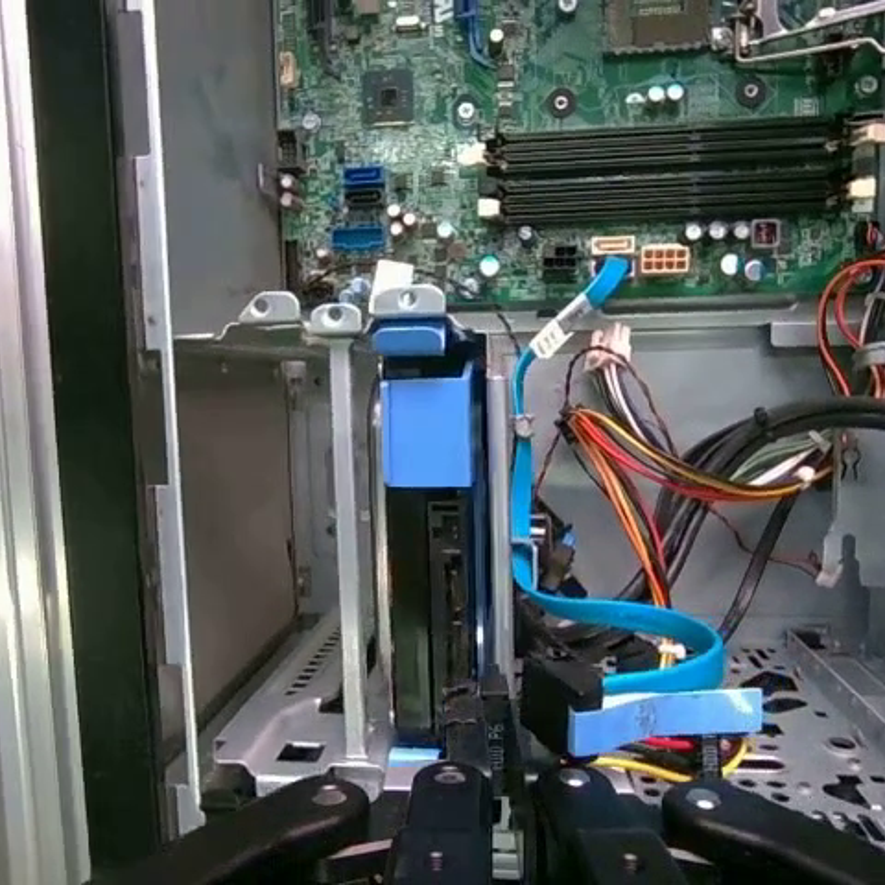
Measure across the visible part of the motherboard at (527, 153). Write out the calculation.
Real size ≈ 23.7 cm
Edge pixels: (279, 153), (876, 153)
Size in pixels = 876 − 279 = 597 px
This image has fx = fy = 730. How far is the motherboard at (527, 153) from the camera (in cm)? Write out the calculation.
Depth = focal length × real size / size in pixels = 730 × 23.7 / 597 = 29.0 cm
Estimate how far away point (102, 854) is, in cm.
17.9
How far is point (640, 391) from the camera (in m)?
0.314
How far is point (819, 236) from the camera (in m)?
0.292
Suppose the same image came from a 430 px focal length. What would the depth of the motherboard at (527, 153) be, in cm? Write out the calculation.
Depth = focal length × real size / size in pixels = 430 × 23.7 / 597 = 17.1 cm
